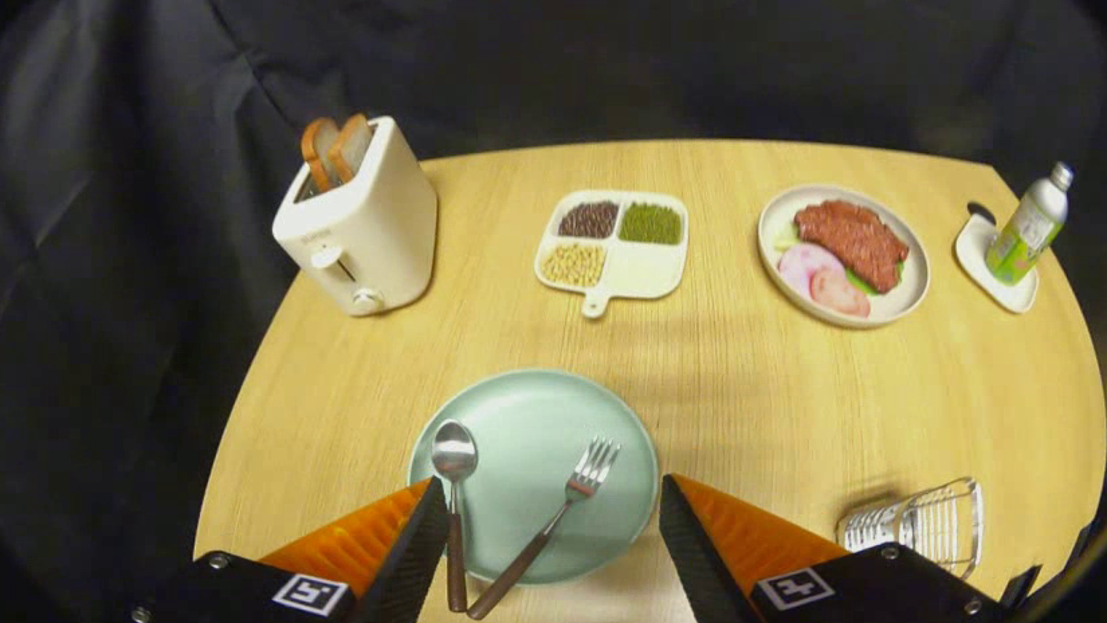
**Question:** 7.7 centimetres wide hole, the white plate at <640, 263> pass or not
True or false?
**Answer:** false

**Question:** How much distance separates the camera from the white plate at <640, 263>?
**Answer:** 0.443 metres

